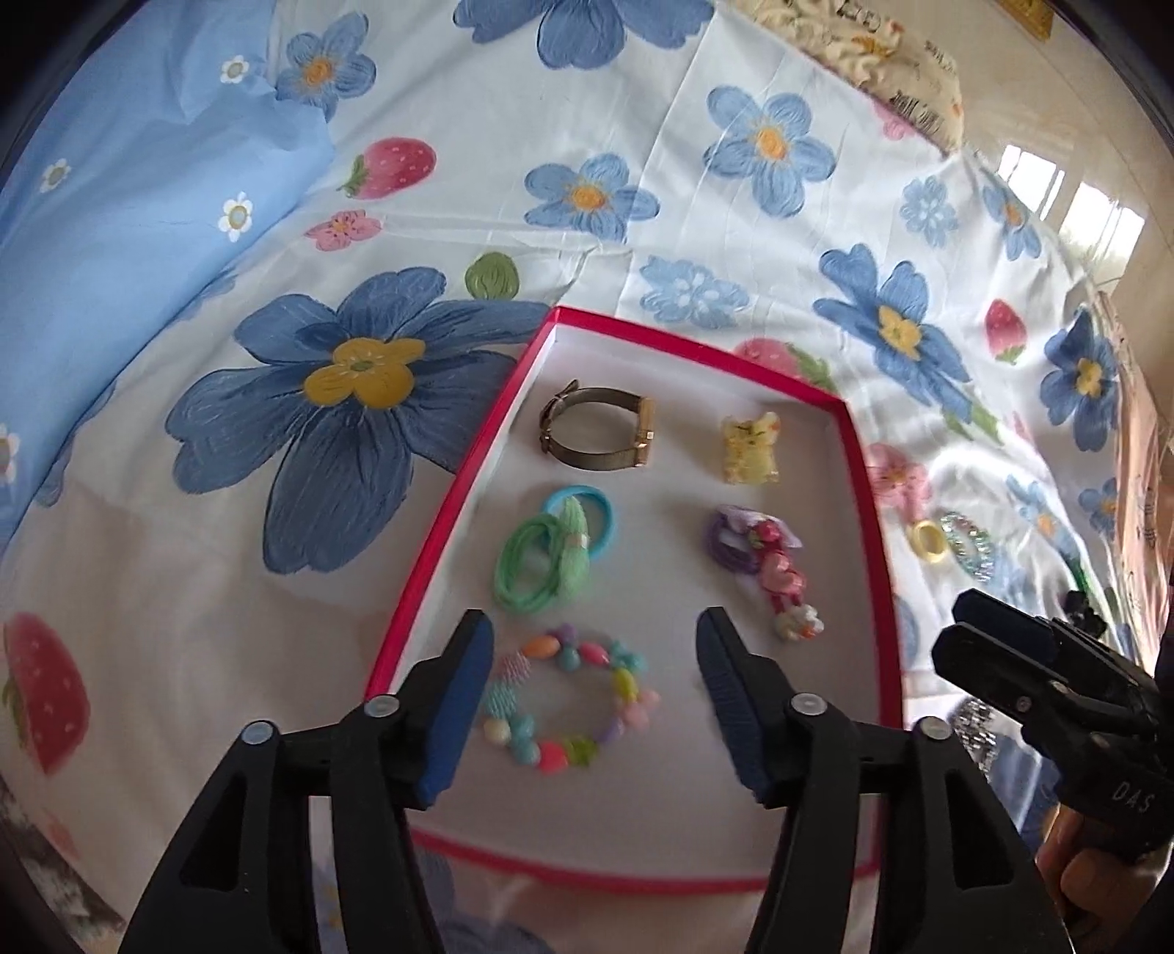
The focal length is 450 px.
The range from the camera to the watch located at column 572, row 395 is 248 millimeters.
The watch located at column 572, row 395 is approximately 60 millimeters in width.
